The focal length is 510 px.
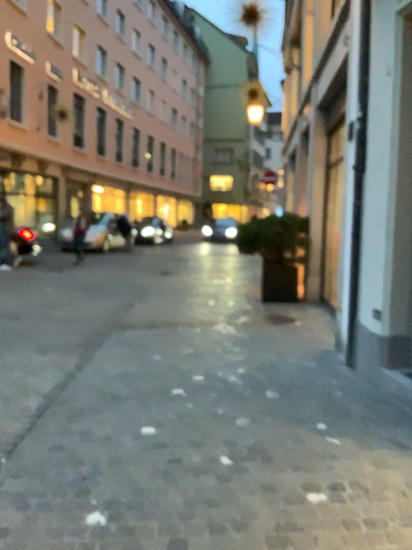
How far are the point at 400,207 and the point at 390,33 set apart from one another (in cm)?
128

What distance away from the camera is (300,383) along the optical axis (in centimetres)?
405

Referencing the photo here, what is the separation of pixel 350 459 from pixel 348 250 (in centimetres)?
229

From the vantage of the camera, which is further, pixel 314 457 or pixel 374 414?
pixel 374 414

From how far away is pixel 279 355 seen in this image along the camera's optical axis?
4.91 meters

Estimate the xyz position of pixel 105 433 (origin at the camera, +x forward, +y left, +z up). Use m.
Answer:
(3.12, 0.60, -0.96)

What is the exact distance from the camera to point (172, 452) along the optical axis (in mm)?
2861

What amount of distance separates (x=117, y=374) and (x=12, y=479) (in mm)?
1748

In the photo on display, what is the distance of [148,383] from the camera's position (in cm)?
407

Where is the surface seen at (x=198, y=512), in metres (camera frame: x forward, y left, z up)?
(2.28, 0.03, -1.05)

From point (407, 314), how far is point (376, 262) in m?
0.46

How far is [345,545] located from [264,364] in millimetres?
2573

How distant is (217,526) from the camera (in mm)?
2180

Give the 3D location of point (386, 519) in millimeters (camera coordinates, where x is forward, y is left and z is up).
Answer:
(2211, -773, -1047)

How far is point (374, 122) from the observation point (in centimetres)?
398

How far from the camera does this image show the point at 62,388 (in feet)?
12.9

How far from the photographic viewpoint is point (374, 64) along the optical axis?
13.1 feet

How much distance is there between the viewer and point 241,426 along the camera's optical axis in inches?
126

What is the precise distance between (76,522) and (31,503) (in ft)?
0.94
